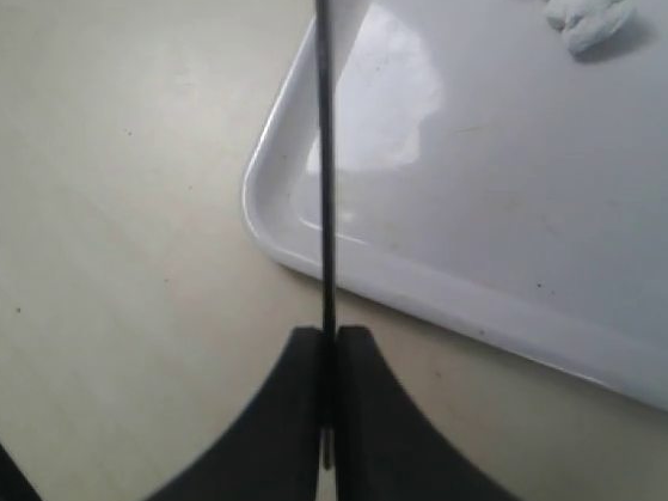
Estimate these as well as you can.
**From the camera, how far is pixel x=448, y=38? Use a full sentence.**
The range from the camera to pixel x=448, y=38 is 22.1 centimeters.

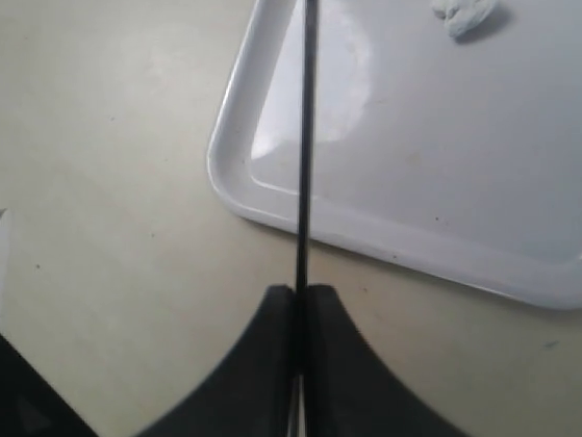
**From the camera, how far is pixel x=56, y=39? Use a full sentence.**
The range from the camera to pixel x=56, y=39 is 30.6 centimeters.

